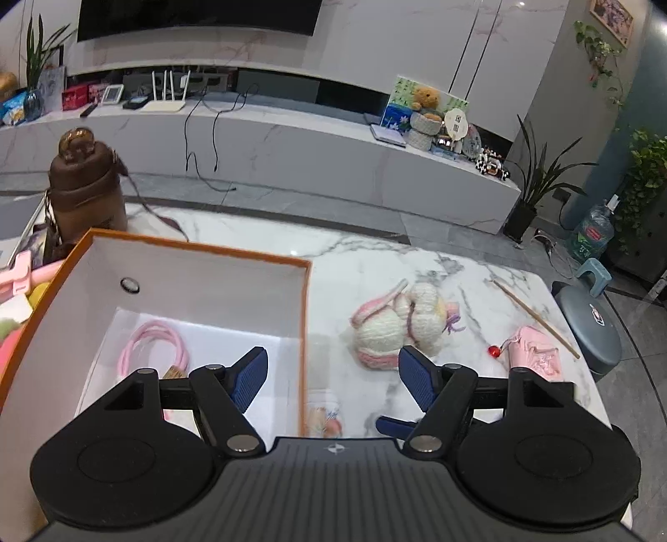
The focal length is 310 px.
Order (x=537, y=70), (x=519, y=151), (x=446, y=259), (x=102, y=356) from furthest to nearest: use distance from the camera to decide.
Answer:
1. (x=519, y=151)
2. (x=537, y=70)
3. (x=446, y=259)
4. (x=102, y=356)

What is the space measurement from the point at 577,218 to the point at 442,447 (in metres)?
2.486

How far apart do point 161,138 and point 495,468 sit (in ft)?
4.776

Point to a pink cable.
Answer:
(154, 346)

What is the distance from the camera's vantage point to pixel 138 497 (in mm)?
35

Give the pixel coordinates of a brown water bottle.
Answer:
(88, 192)

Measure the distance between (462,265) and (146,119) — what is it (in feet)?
4.320

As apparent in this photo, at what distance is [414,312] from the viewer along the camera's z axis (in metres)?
0.325

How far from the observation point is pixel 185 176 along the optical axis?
123.4 centimetres

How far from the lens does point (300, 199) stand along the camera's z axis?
131.6cm

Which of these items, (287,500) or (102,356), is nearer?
(287,500)

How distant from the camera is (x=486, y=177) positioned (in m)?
1.331

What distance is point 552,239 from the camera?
1.717 meters

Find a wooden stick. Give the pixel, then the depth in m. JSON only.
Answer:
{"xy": [539, 320], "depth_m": 0.465}

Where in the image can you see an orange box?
[302, 292]

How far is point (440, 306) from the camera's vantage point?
0.335 meters

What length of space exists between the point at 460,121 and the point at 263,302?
1457 mm

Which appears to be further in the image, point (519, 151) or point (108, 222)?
point (519, 151)

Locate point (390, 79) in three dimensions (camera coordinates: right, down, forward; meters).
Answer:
(0.258, -0.930, 1.218)

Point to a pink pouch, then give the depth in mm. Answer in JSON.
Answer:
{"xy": [536, 355], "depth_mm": 358}

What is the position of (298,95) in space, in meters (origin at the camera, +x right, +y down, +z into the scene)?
(-0.175, -0.873, 1.296)

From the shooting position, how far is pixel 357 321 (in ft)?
1.058

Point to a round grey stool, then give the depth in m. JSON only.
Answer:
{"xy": [588, 329], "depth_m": 0.502}
